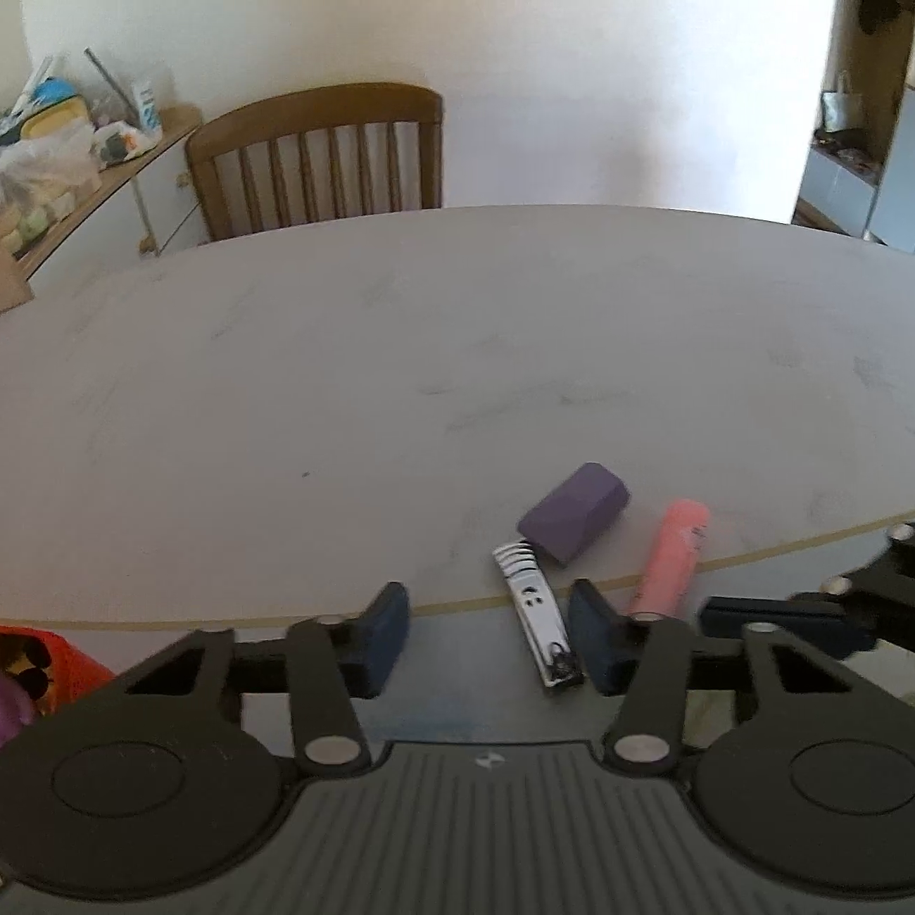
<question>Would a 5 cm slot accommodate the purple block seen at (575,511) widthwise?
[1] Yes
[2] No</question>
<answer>1</answer>
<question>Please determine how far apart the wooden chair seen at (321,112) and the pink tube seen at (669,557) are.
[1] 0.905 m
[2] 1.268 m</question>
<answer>1</answer>
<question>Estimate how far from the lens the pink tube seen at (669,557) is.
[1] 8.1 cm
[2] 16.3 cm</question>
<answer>2</answer>
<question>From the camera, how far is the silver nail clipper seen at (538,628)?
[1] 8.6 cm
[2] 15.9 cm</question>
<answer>2</answer>
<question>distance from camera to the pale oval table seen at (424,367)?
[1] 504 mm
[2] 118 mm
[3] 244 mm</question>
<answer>3</answer>
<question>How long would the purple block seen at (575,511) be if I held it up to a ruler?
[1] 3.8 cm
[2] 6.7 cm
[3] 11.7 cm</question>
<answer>1</answer>
